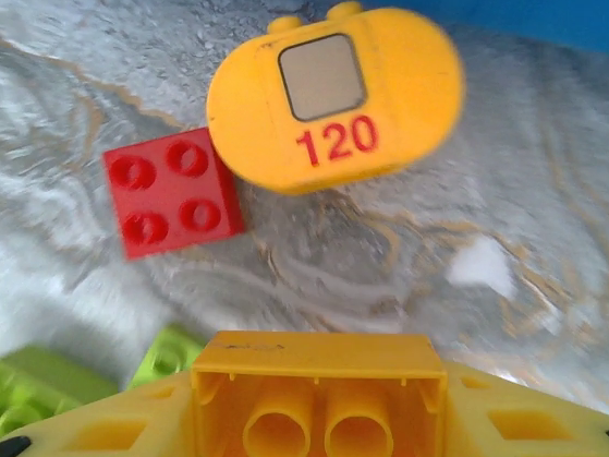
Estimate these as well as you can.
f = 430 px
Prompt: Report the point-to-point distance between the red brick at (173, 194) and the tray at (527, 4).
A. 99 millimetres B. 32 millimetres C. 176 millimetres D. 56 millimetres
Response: A.

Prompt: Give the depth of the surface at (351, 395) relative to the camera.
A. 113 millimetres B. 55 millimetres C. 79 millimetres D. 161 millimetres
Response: C.

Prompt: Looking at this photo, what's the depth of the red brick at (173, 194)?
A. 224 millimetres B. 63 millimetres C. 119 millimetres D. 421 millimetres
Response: C.

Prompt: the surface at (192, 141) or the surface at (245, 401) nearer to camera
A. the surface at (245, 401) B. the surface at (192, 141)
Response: A.

